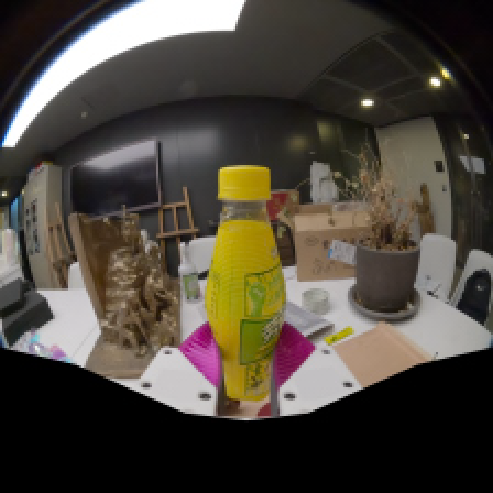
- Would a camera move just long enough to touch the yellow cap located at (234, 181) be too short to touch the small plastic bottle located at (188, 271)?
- yes
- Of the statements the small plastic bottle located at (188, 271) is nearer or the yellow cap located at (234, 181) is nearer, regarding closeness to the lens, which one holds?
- the yellow cap is nearer
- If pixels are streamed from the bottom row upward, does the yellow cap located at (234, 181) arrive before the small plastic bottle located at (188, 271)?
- no
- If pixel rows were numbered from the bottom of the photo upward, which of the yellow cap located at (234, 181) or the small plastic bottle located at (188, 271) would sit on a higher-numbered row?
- the yellow cap
